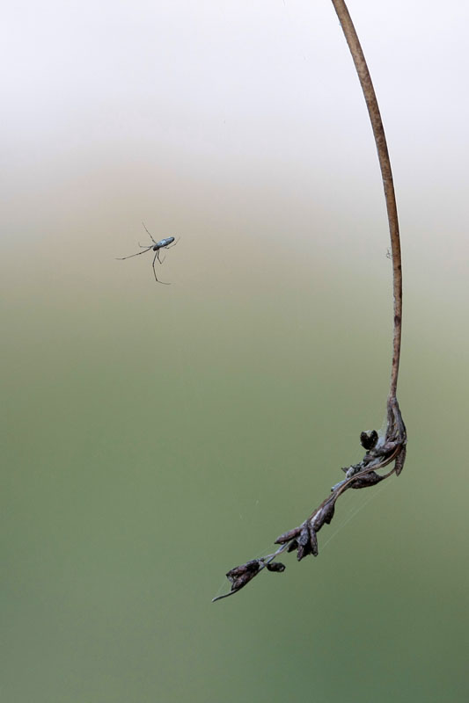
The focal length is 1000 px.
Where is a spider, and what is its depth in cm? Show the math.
Location: (153, 248)
Edge pixels: (118, 260), (172, 236)
Apparent span = √((172 - 118)² + (260 - 236)²) = 59 px
Real span ≈ 1.2 cm
Depth = focal length × real span / apparent span = 1000 × 1.2 / 59 = 20.3 cm
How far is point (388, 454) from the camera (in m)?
0.157
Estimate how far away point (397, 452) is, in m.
0.158
